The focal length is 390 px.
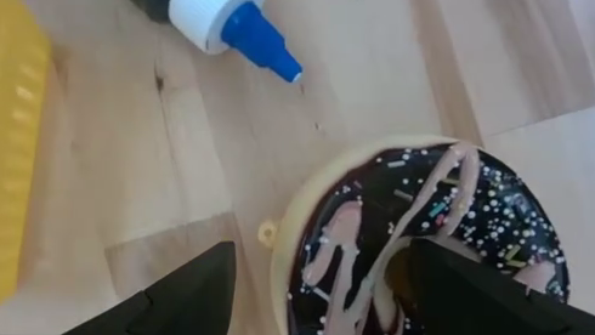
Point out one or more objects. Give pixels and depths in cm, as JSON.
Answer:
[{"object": "chocolate donut", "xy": [384, 191], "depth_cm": 10.3}]

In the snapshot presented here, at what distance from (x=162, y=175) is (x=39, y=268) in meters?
0.052

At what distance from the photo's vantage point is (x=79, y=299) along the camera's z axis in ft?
0.423

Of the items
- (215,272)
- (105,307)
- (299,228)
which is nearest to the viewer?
(215,272)

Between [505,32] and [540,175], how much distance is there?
0.051m

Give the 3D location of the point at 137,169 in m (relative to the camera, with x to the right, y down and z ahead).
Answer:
(-0.055, 0.001, 0.134)

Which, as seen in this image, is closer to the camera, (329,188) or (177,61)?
(329,188)

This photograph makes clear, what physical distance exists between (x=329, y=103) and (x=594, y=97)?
9.2cm

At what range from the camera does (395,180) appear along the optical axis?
0.104 meters

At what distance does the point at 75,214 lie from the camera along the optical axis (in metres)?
0.132

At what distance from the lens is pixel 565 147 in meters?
0.137

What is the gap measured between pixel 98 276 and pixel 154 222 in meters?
0.026

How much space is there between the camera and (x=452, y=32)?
140 millimetres

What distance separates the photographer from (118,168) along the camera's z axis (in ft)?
0.438

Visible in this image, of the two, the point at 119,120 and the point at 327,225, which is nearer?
the point at 327,225

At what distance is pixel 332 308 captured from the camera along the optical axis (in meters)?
0.099

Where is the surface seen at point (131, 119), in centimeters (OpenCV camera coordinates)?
(-5.7, -1.6, 13.5)

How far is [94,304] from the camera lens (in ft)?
0.423
